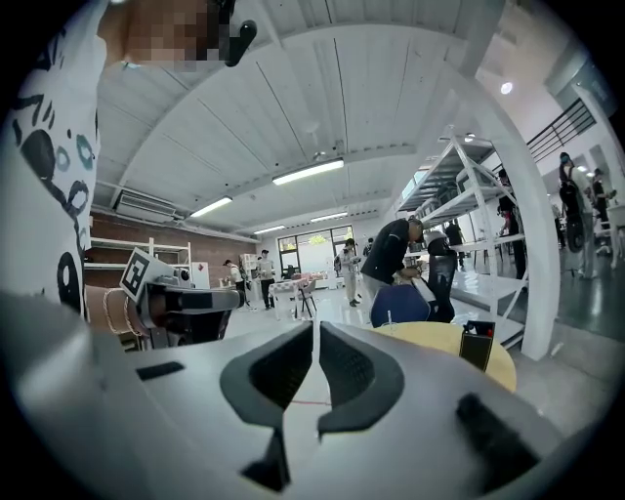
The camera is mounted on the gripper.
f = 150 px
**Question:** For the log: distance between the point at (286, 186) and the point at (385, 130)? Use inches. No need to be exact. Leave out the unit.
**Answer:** 90

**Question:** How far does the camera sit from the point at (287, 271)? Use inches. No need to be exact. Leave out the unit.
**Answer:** 193

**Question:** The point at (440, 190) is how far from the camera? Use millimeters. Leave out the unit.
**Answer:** 1294

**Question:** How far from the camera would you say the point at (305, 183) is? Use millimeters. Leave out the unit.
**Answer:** 3191

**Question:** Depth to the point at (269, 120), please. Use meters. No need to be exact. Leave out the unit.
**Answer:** 1.52

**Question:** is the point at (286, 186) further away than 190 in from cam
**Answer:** no

